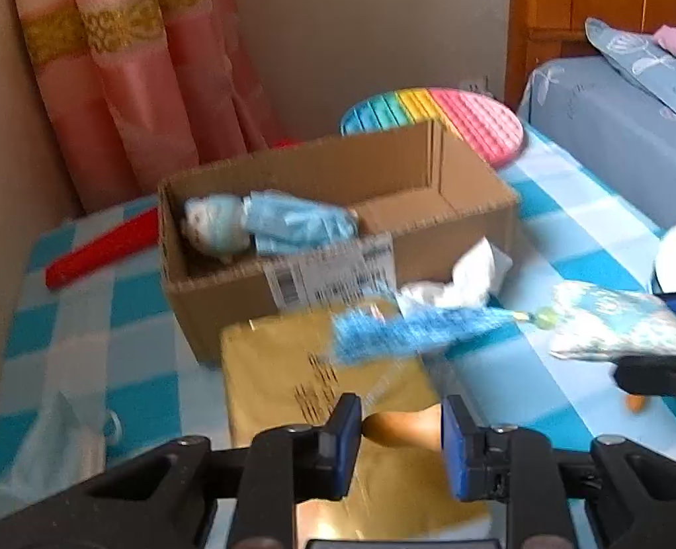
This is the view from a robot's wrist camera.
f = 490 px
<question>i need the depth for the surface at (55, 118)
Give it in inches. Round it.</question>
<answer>20 inches</answer>
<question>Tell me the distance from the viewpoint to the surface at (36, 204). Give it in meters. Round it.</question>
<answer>0.47 meters</answer>
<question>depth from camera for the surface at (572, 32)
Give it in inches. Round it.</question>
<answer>38 inches</answer>
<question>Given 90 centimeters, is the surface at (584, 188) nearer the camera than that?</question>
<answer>Yes</answer>
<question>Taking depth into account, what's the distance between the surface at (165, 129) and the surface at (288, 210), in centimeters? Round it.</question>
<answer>25 centimeters</answer>
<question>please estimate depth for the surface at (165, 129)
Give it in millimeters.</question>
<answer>505 millimeters</answer>
